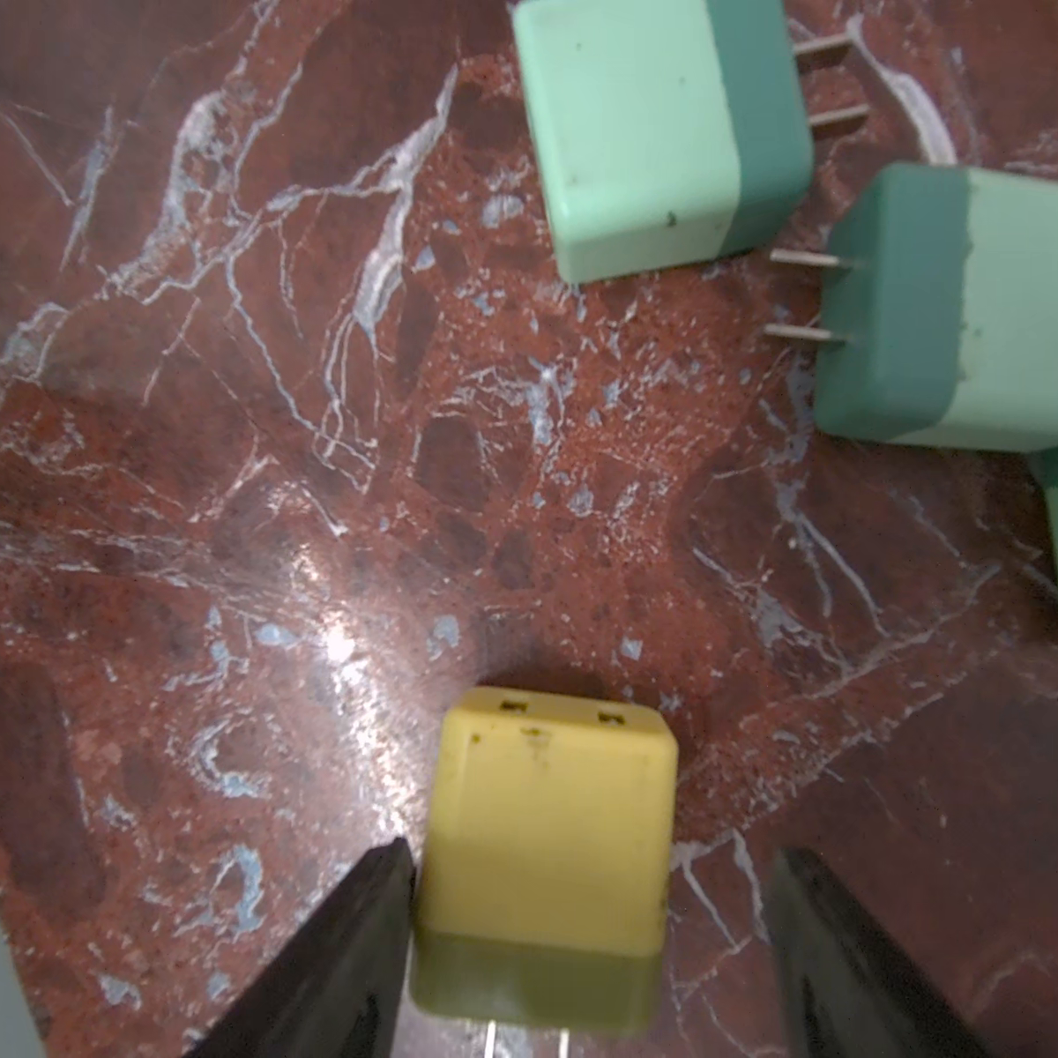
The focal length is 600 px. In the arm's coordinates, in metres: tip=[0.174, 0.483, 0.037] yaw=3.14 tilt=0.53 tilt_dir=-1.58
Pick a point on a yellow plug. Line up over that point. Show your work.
Yellow plug: at (548, 806)
Where the gripper would land: (589, 872)
Gap right in the image ≈ -0.006 m
Gap up in the image ≈ 0.010 m
Image right, in the arm's axes = (cos(yaw), sin(yaw)) = (cos(3.14), sin(3.14)) = (-1.000, 0.002)
Image up, in the arm's axes = (-sin(yaw), cos(yaw)) = (-0.002, -1.000)
Move = gap right × image right + gap up × image up = -0.006 × (-1.000, 0.002) + 0.010 × (-0.002, -1.000) = (0.006, -0.010) m
Goal = tip + move = (0.174, 0.483) + (0.006, -0.010) = (0.180, 0.473) m
Distance to move = √(0.006² + (-0.010)²) = 0.012 m
Already lined up (within 0.02 m)? 0.012 < 0.02, so yes
